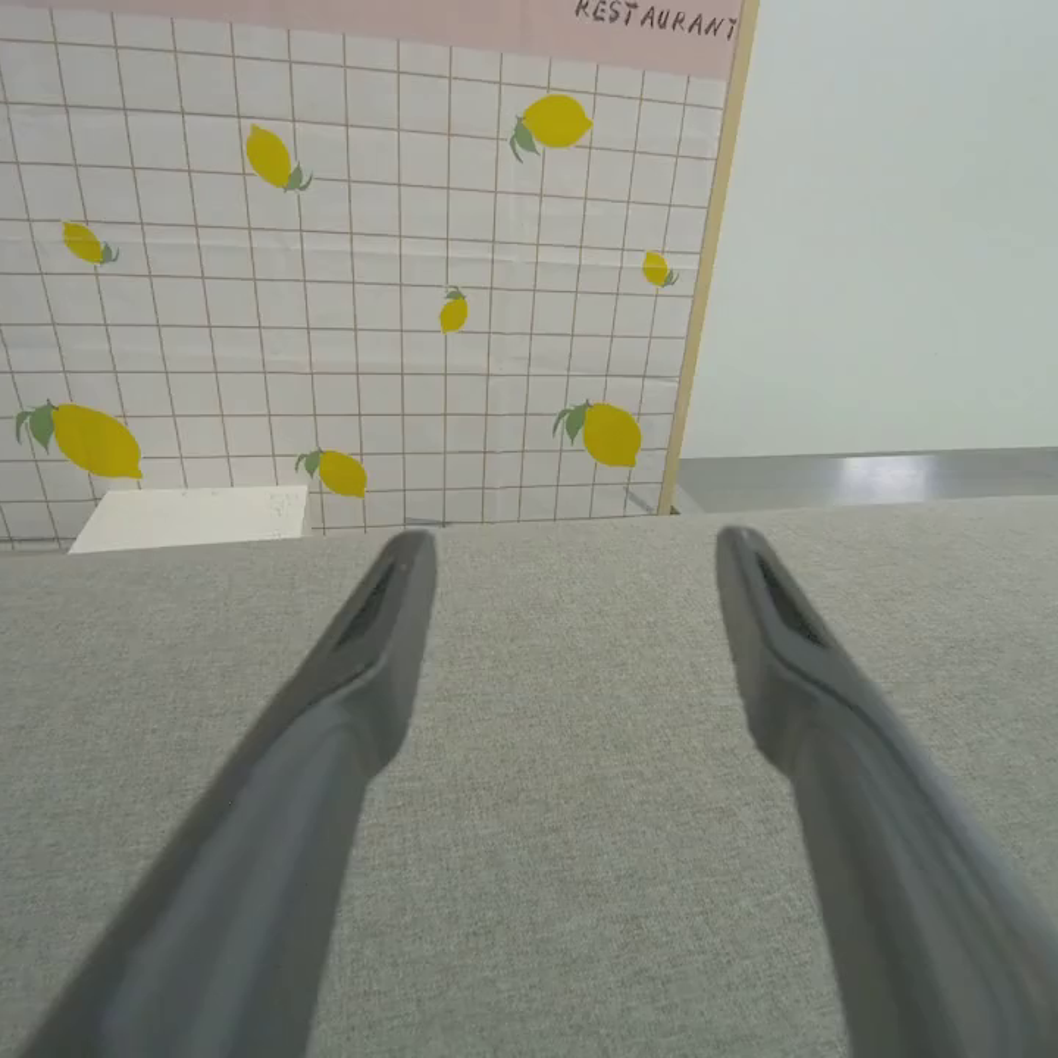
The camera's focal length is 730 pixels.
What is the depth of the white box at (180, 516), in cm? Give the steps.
Actual size ≈ 23.3 cm
Endpoints: (86, 523), (306, 507)
Apparent size = √((306 − 86)² + (523 − 507)²) = 221 px
Depth = focal length × actual size / apparent size = 730 × 23.3 / 221 = 77.0 cm
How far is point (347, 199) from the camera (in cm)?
74.1
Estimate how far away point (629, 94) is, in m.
0.75
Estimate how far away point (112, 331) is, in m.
0.75
